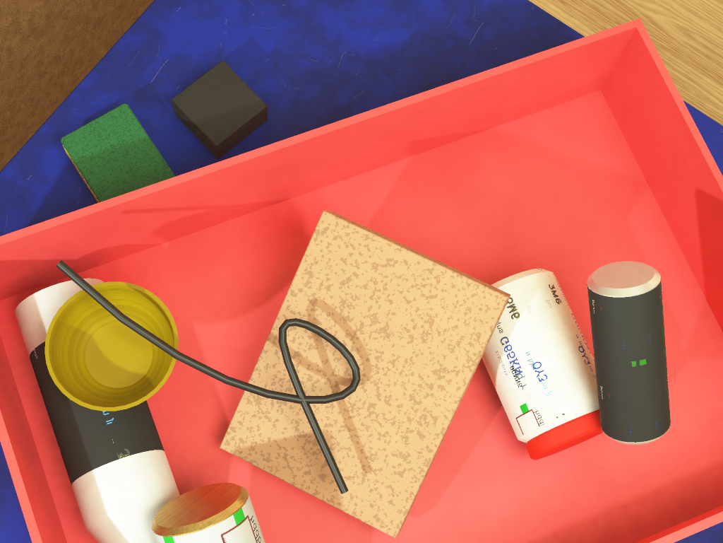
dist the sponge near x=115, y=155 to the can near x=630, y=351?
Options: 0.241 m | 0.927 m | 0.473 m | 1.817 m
0.473 m
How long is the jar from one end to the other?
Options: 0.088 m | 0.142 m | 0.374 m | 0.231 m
0.142 m
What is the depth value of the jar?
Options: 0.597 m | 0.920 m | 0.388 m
0.920 m
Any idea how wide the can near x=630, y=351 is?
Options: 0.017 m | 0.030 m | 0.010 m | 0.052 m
0.052 m
